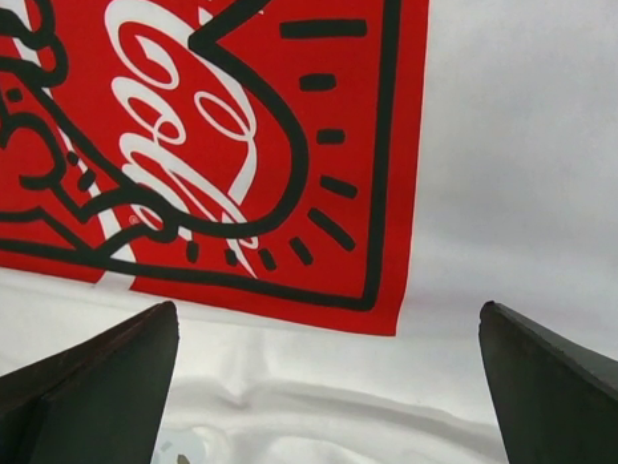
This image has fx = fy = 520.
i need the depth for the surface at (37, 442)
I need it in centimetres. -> ~7.9 cm
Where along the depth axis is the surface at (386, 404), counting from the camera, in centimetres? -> ~24.9 cm
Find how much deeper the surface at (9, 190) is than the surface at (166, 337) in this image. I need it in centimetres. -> ~14.2 cm
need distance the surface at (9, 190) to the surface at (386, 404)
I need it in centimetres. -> ~22.4 cm
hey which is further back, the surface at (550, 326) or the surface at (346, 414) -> the surface at (346, 414)
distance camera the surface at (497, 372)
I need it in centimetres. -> ~12.9 cm
